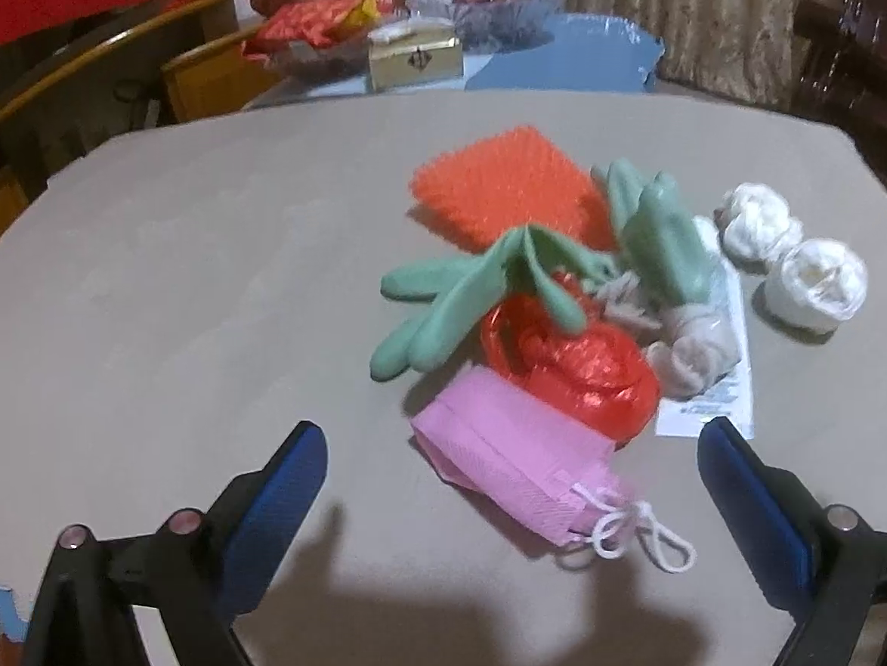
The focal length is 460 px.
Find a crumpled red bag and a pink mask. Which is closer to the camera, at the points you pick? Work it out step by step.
Crumpled red bag: pixel (573, 360), depth ≈ 17.2 cm
Pink mask: pixel (512, 459), depth ≈ 15.2 cm
Comparison: 15.2 < 17.2
Closer to the camera: pink mask
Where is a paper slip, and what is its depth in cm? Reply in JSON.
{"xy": [727, 386], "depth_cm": 19.8}
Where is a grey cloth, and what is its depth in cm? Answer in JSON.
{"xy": [172, 267], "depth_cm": 29.6}
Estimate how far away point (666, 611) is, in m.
0.131
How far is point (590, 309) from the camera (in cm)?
19.4
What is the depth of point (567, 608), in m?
0.136
